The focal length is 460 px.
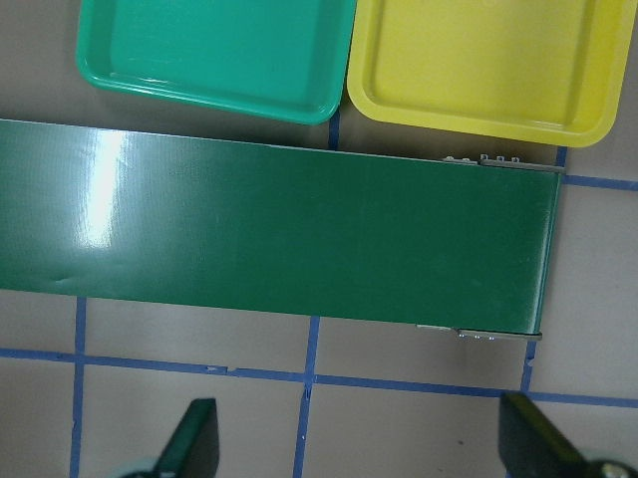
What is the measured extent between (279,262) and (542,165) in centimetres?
25.0

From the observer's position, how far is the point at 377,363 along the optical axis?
506 millimetres

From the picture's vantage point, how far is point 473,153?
0.48 meters

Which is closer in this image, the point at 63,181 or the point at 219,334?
the point at 63,181

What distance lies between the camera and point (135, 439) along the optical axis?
0.51 meters

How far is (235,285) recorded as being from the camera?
421 mm

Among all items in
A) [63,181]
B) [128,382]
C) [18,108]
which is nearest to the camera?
[63,181]

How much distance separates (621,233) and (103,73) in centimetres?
55.4

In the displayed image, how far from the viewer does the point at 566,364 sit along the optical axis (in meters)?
0.51

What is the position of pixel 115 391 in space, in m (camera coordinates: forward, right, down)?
(0.506, -0.225, 0.167)

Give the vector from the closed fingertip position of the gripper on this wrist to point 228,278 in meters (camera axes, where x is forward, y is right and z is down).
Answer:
(0.260, -0.095, -0.022)

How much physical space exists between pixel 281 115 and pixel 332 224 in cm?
11.7

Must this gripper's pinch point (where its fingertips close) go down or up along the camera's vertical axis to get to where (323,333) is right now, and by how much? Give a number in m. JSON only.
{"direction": "down", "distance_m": 0.044}

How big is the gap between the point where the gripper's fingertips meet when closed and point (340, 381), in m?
0.36

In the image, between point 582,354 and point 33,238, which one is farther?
point 582,354

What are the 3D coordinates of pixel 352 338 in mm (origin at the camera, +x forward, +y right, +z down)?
(502, 34, 107)

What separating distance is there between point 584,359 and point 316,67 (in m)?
0.43

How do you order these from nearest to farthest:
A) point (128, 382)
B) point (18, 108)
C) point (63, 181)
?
point (63, 181) < point (18, 108) < point (128, 382)

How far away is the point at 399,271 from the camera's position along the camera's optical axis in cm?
42.2

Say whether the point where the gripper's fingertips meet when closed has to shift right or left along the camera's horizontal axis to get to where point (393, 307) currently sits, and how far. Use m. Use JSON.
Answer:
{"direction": "right", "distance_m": 0.054}

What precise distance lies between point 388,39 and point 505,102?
135 mm

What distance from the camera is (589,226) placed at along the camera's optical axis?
1.609 ft

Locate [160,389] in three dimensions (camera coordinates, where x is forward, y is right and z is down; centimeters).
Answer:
(50.6, -17.5, 16.5)

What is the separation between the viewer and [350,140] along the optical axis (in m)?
0.47

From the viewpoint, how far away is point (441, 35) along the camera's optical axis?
460mm

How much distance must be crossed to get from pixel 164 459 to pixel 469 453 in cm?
49.7
